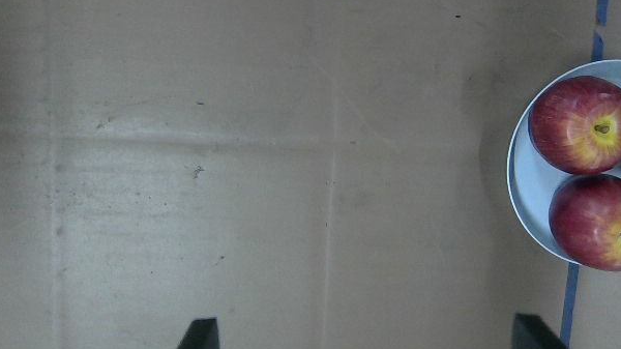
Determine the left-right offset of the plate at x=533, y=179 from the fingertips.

My estimate is 17.0 centimeters right.

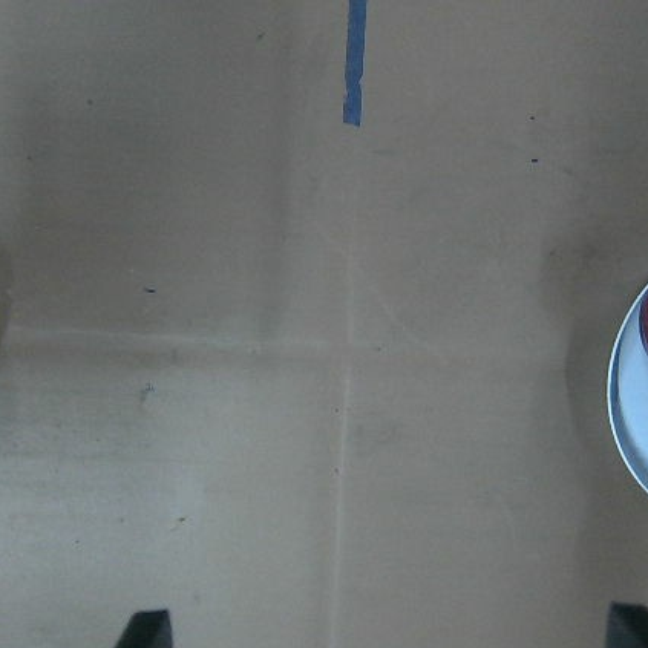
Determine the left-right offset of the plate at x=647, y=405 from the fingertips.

My estimate is 17.3 centimeters right.

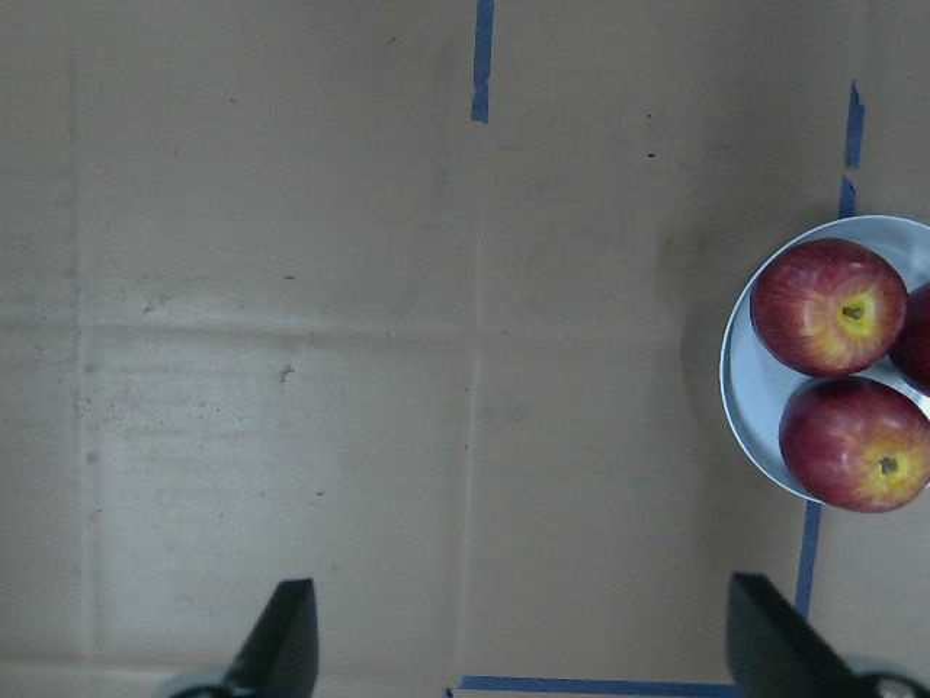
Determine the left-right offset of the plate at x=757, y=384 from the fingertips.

My estimate is 17.0 centimeters right.

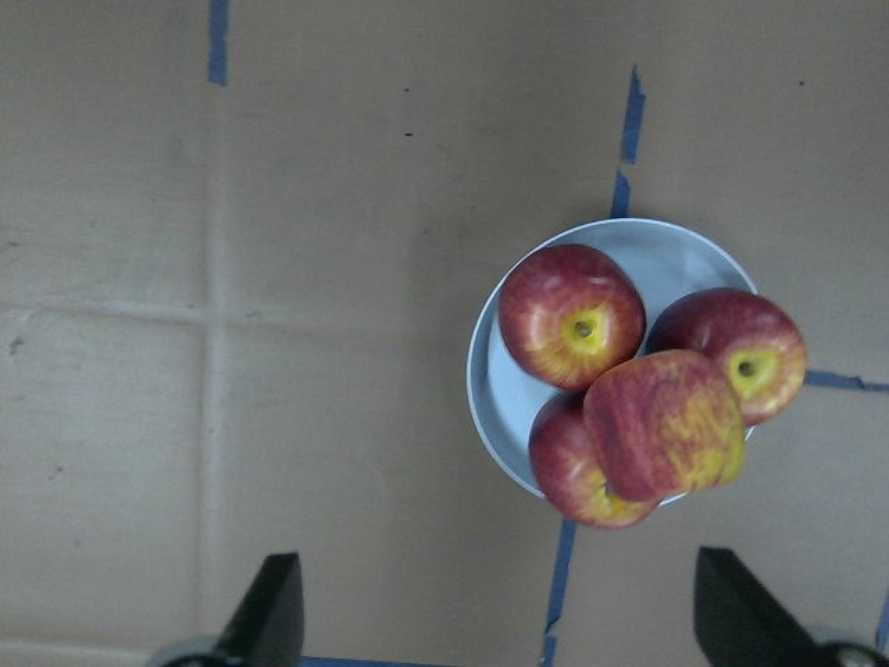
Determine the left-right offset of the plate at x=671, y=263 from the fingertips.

My estimate is 11.9 centimeters right.

